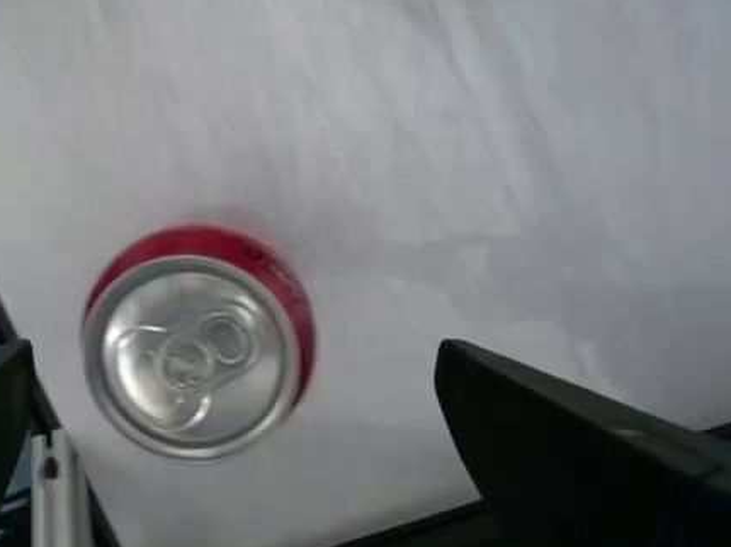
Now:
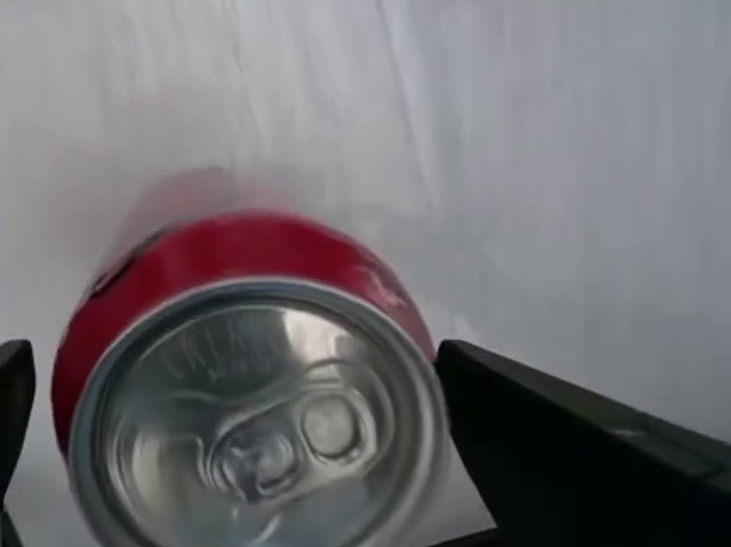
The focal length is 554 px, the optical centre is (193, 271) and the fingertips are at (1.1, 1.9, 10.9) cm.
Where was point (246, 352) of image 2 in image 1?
[183, 299]
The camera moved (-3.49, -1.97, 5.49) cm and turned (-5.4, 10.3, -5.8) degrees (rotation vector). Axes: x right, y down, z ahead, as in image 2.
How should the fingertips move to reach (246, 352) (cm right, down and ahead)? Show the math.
In image 1: (183, 299)
Lens distortion: small
Without the rotation = (183, 299) rotated by (5.4, -10.3, 5.8) degrees = (82, 240)
Shift in x = 82 - 246 = -164 px
Pixels from centre = 82 - 193 = -111 px
Depth = (focal length * move right - pixels from centre * move ahead) / shift = (554 * (-3.49) - (-111) * 5.49) / (-164) = (-1933.46 - (-609.39)) / (-164) = -1324.07 / (-164) = 8.1 cm
Right of the camera = (x - centre x) * depth / focal length = (246 - 193) * 8.1 / 554 = 0.8 cm
Down from the camera = (y - centre y) * depth / focal length = (352 - 271) * 8.1 / 554 = 1.2 cm
Offset = (right, down, depth) - fingertips = (0.8, 1.2, 8.1) - (1.1, 1.9, 10.9) = (-0.3, -0.7, -2.8) cm
Between the fingers? maybe
